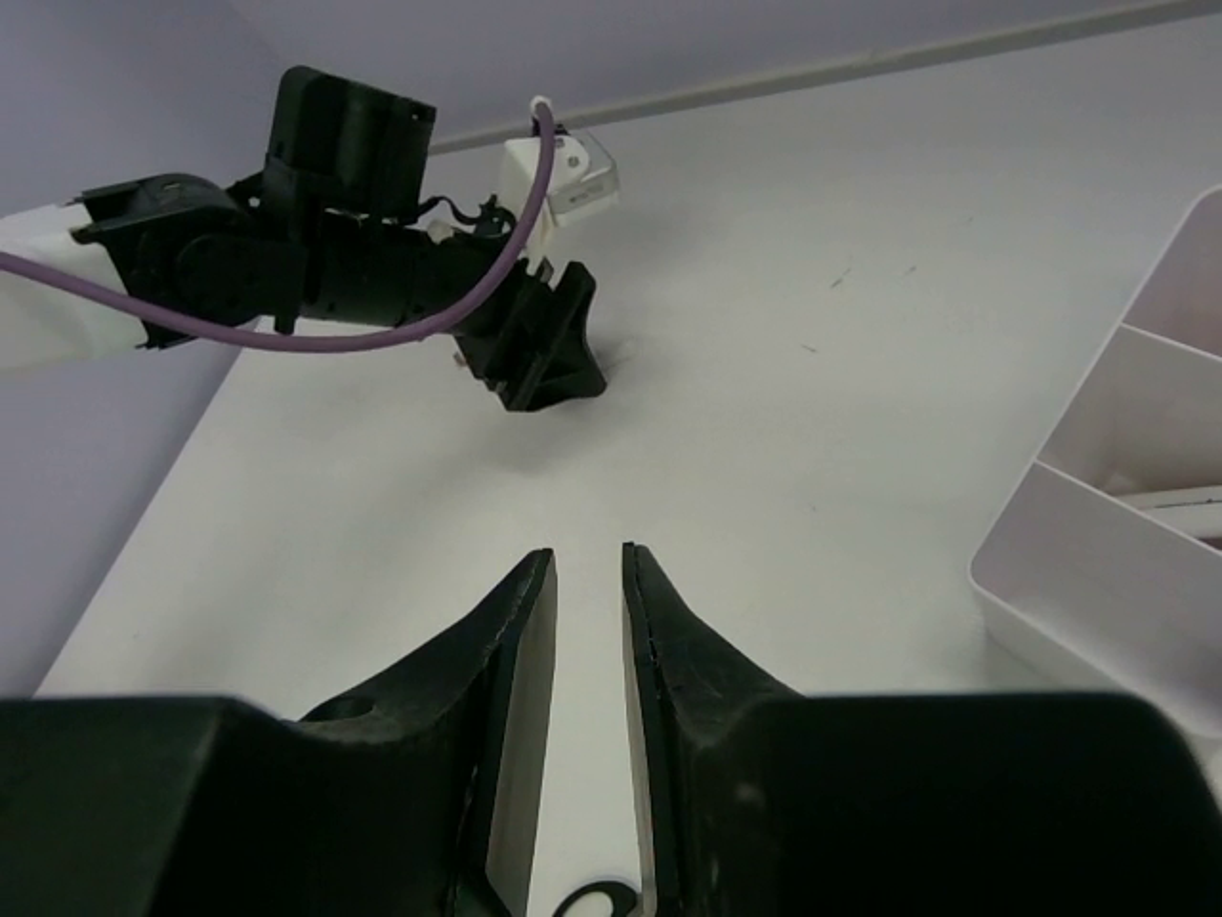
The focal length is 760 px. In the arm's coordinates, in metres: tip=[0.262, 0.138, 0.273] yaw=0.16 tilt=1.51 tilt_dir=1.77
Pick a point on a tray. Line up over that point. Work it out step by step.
Tray: at (1127, 440)
Going straight down, the gripper lands at: (873, 802)
Offset right in the picture ≈ 0.138 m
Offset up in the picture ≈ 0.113 m
Picture right, in the arm's axes = (cos(yaw), sin(yaw)) = (cos(0.16), sin(0.16)) = (0.987, 0.159)
Picture up, in the arm's axes = (-sin(yaw), cos(yaw)) = (-0.159, 0.987)
Move = offset right × picture right + offset up × picture up = 0.138 × (0.987, 0.159) + 0.113 × (-0.159, 0.987) = (0.118, 0.133) m
Target = tip + move = (0.262, 0.138) + (0.118, 0.133) = (0.380, 0.271) m
Length of the move = √(0.118² + 0.133²) = 0.178 m
Lined up before the move (within 0.02 m)? 0.178 ≥ 0.02, so no
